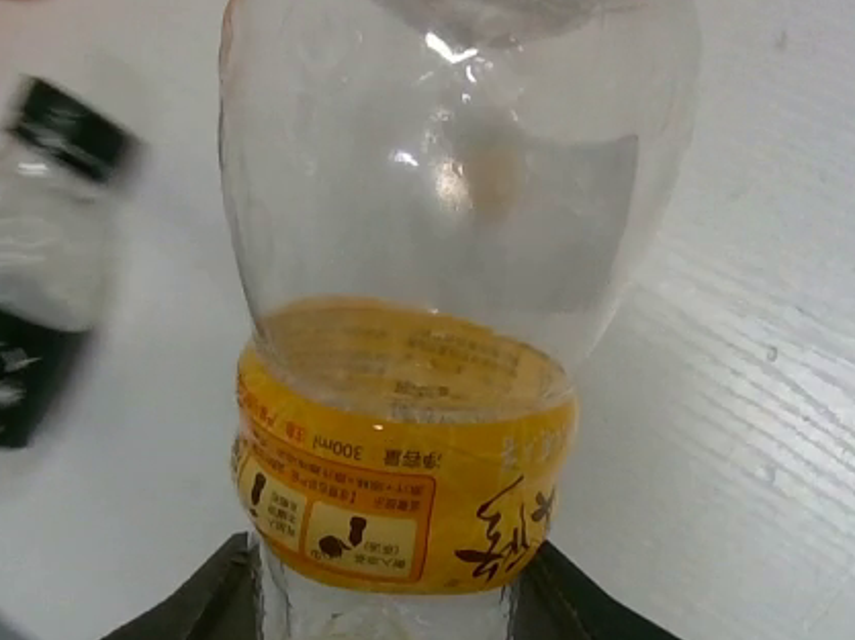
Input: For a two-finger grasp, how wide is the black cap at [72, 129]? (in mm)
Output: Around 17 millimetres.
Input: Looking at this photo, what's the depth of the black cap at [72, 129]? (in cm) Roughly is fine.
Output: Around 23 centimetres.
